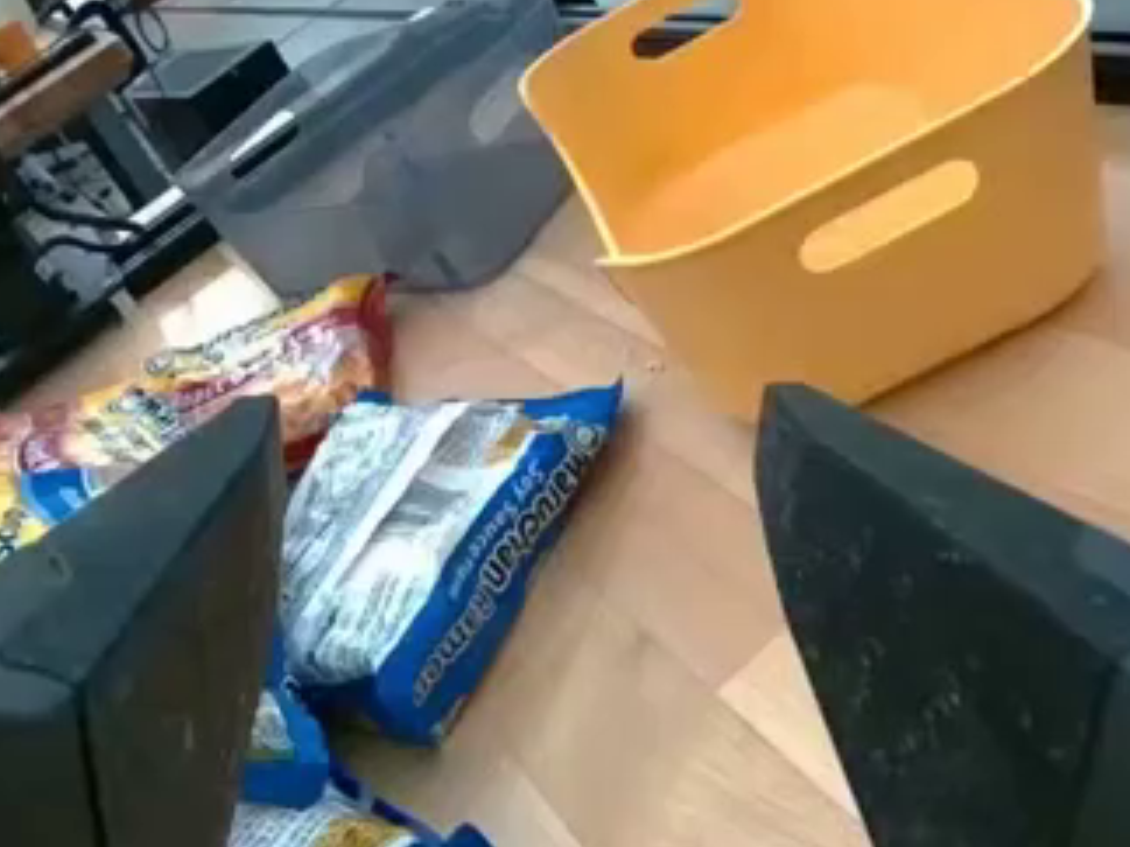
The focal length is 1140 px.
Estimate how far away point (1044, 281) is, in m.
0.302
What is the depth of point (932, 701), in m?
0.076
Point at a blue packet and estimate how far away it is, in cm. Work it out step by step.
Position in the image: (432, 530)
Endpoints: (330, 698), (484, 399)
Apparent size = sqrt((484 - 330)^2 + (698 - 399)^2) = 336 px
Real size: about 10.0 cm
Depth = focal length * real size / apparent size = 1140 * 10.0 / 336 = 33.9 cm
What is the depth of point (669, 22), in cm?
47.0
